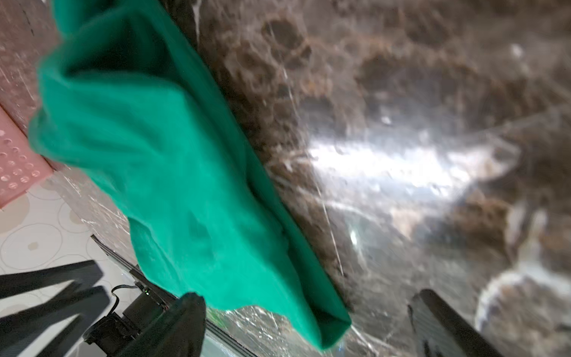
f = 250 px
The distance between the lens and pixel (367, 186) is 3.9 inches.
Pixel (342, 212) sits 4.6 inches from the camera.
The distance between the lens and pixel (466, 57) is 2.3 inches.
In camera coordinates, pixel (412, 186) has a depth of 3.4 inches.
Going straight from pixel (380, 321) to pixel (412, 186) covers 4.0 inches.
